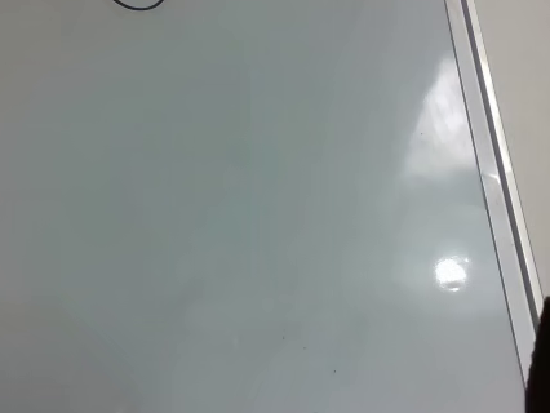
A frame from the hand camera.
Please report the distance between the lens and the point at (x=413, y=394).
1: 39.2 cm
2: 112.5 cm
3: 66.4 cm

1

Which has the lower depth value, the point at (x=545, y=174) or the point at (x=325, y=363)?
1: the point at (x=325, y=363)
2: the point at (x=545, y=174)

1

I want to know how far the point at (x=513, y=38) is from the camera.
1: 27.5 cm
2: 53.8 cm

2

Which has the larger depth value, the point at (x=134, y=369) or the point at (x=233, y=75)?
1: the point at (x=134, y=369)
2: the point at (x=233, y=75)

2

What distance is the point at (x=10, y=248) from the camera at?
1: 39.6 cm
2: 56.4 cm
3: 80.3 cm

1

